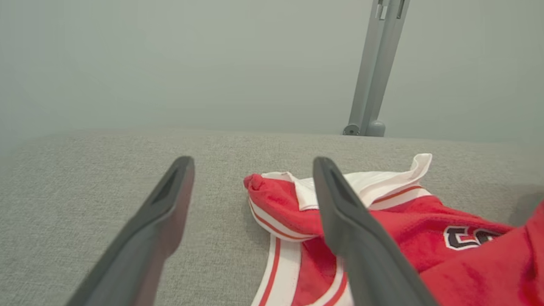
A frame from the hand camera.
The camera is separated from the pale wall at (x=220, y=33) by 592 millimetres.
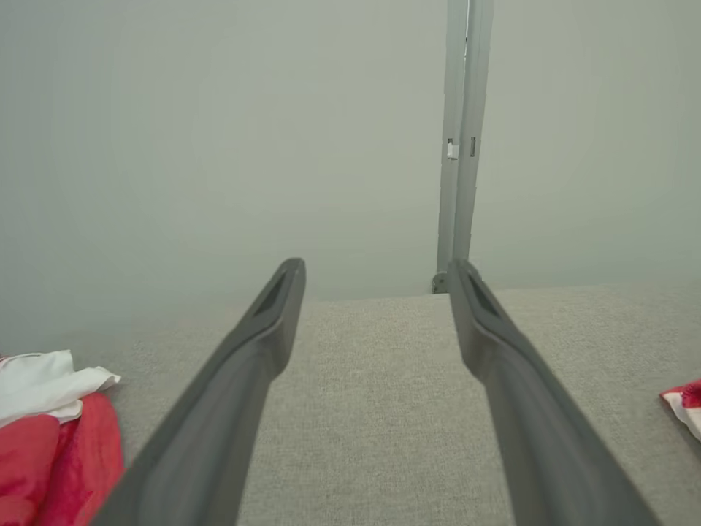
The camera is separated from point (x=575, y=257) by 724 millimetres.
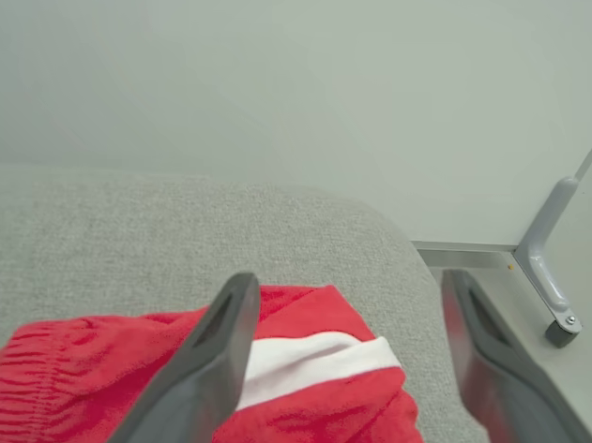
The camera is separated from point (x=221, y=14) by 544 millimetres.
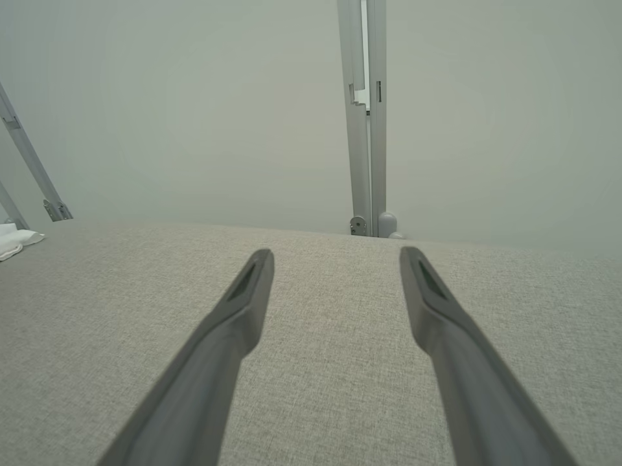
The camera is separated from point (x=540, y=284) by 271 millimetres.
